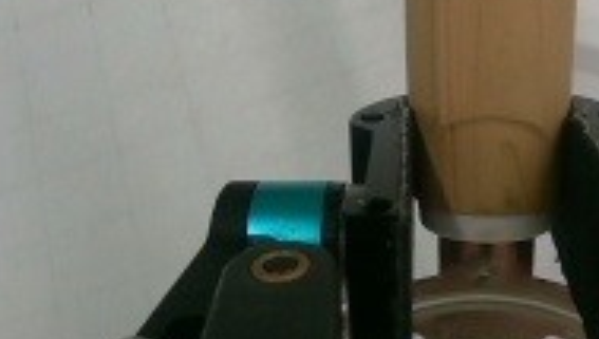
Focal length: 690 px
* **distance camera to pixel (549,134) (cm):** 9
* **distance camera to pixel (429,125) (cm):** 10
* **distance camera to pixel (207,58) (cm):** 22
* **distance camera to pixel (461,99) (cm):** 9
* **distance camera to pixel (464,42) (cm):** 9
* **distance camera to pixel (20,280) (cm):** 21
